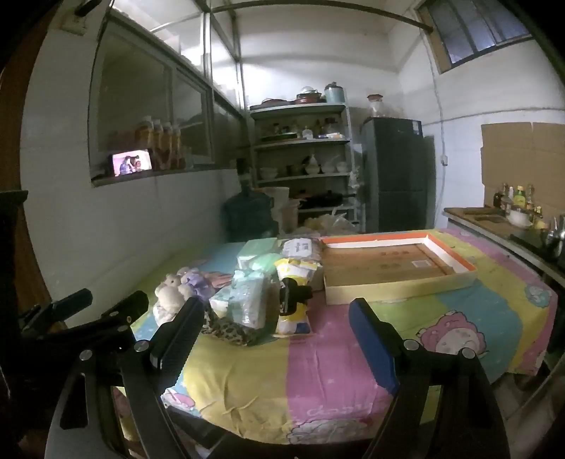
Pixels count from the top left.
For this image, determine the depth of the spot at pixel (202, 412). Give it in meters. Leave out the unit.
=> 0.172
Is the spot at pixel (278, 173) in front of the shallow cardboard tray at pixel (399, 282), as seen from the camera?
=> no
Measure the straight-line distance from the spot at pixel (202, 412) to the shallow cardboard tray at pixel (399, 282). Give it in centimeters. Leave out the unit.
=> 31.8
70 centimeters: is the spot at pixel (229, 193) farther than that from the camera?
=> yes
